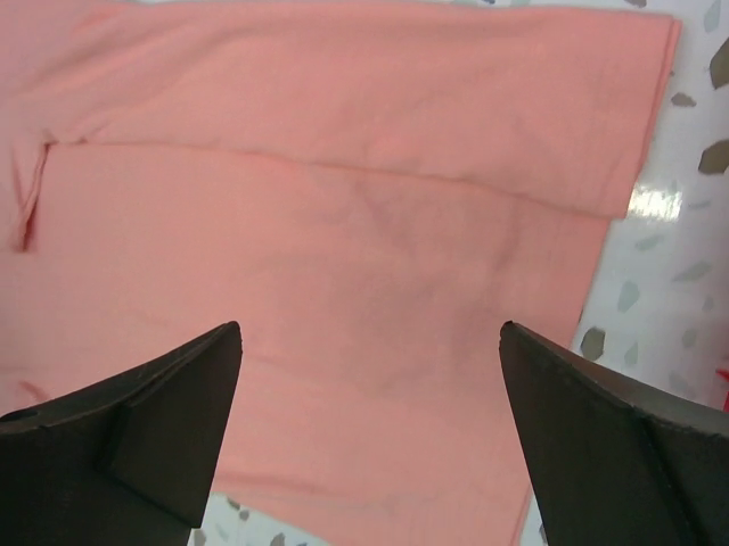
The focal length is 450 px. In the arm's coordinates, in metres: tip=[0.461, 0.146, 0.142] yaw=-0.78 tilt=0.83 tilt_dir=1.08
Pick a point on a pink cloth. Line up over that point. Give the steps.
Pink cloth: at (370, 182)
Going straight down, the gripper lands at: (434, 291)
Error right in the image ≈ -0.039 m
Error up in the image ≈ 0.065 m
Image right, in the arm's axes = (cos(yaw), sin(yaw)) = (cos(-0.78), sin(-0.78)) = (0.711, -0.703)
Image up, in the arm's axes = (-sin(yaw), cos(yaw)) = (0.703, 0.711)
Move = error right · image right + error up · image up = -0.039 · (0.711, -0.703) + 0.065 · (0.703, 0.711) = (0.018, 0.074) m
Goal = tip + move = (0.461, 0.146) + (0.018, 0.074) = (0.479, 0.220) m
Distance to move = √(0.018² + 0.074²) = 0.076 m
Lined up before the move (within 0.02 m)? 0.076 ≥ 0.02, so no
